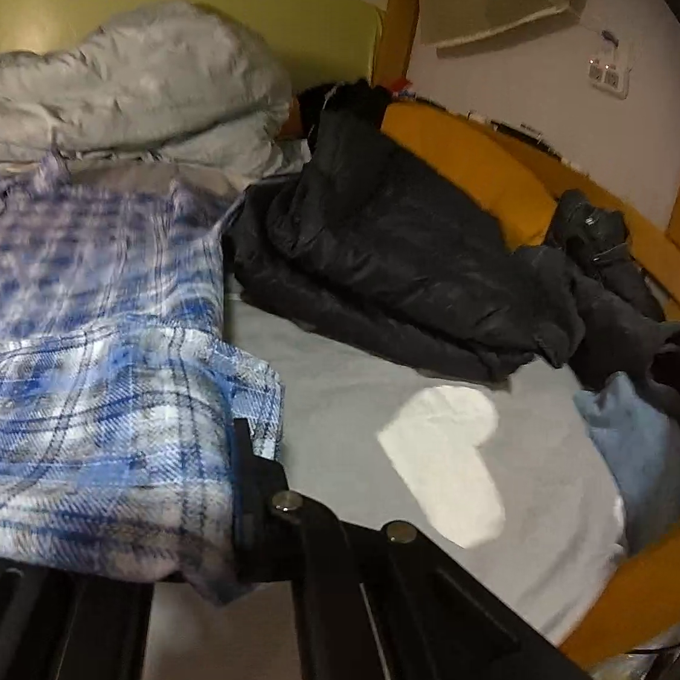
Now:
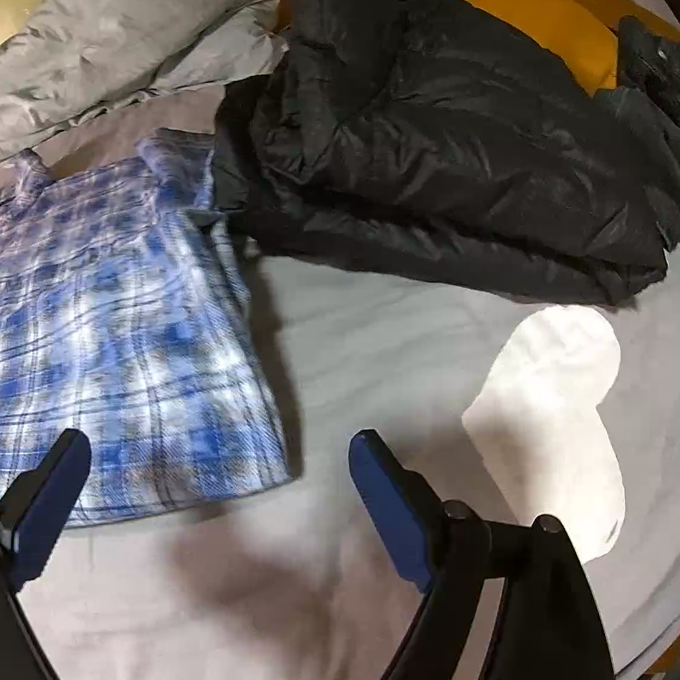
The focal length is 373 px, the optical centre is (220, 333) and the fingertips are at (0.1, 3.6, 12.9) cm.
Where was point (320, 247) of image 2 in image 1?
[289, 301]
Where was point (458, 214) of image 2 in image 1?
[385, 298]
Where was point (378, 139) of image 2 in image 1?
[346, 242]
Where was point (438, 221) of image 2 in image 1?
[371, 303]
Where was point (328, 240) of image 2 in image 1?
[297, 296]
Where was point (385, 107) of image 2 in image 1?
[356, 224]
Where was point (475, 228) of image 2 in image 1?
[396, 311]
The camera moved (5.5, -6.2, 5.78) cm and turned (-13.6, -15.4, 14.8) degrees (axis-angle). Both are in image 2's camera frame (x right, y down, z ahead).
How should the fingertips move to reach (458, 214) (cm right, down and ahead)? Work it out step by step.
Same point in image 1: (385, 298)
Lens distortion: too large to triangulate
Estimated depth ≈ 13.9 cm
Right of the camera ≈ 11.0 cm
Down from the camera ≈ -5.5 cm
Offset = (right, down, depth) - fingertips = (11.0, -5.5, 13.9) - (0.1, 3.6, 12.9) = (10.9, -9.1, 1.0) cm
Would the fingertips close on that exact spot? no
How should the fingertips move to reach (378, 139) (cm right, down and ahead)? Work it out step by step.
Same point in image 1: (346, 242)
Lens distortion: too large to triangulate
Estimated depth ≈ 13.9 cm
Right of the camera ≈ 7.1 cm
Down from the camera ≈ -8.6 cm
Offset = (right, down, depth) - fingertips = (7.1, -8.6, 13.9) - (0.1, 3.6, 12.9) = (7.0, -12.2, 1.0) cm
Would the fingertips close on that exact spot? no
